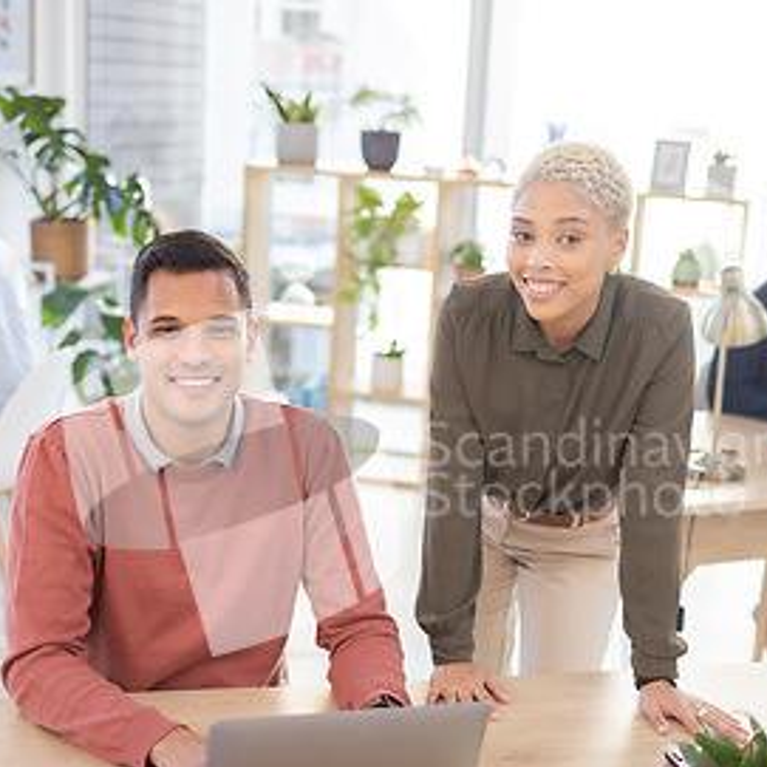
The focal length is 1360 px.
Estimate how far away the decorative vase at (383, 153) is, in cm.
481.2
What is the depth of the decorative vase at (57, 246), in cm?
476.2
